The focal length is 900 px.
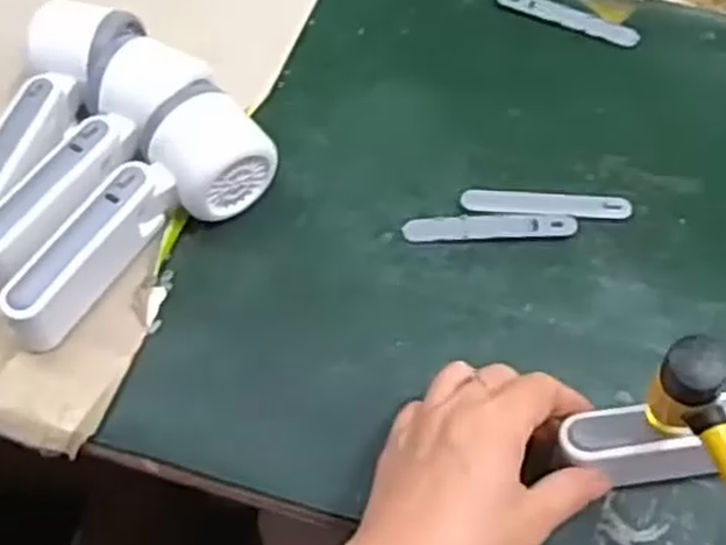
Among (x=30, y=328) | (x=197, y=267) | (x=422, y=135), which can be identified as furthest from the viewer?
(x=422, y=135)

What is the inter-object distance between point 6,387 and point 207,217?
0.134m

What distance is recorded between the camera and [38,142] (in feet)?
1.589

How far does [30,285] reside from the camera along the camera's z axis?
16.92 inches

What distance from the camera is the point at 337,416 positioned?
44.6 centimetres

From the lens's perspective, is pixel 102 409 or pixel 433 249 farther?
pixel 433 249

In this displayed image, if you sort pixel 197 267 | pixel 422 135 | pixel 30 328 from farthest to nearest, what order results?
pixel 422 135 → pixel 197 267 → pixel 30 328

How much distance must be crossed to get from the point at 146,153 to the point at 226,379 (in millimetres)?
134

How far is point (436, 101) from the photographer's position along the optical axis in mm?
564

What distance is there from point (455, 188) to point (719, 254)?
6.00 inches

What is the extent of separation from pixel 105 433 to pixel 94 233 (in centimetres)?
9.9

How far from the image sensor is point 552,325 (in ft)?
1.557

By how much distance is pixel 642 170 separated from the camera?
53.1 centimetres

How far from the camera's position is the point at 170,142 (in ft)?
1.548

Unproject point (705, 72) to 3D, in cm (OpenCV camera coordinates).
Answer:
(21.8, -12.7, 56.9)

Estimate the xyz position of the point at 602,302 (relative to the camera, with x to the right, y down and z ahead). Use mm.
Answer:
(129, 16, 483)

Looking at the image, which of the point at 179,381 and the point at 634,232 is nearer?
the point at 179,381

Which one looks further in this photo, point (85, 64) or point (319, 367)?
point (85, 64)

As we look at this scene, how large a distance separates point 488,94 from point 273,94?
0.135 m

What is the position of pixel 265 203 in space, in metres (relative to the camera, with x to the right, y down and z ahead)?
(-0.056, -0.040, 0.513)

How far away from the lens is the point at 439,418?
37.0 cm

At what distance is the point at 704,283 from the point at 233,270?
257mm

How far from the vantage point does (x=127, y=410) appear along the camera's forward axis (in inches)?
17.38
